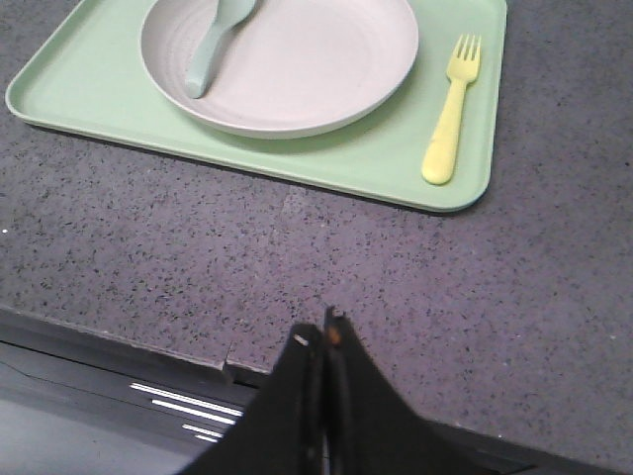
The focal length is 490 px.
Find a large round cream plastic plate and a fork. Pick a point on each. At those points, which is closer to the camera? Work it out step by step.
Large round cream plastic plate: pixel (309, 66), depth ≈ 41.4 cm
Fork: pixel (438, 163), depth ≈ 34.9 cm
Comparison: 34.9 < 41.4
Closer to the camera: fork
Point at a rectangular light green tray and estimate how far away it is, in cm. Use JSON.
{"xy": [84, 84], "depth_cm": 40.3}
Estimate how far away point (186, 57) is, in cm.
42.1
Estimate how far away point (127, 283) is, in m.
0.311
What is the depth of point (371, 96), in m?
0.393
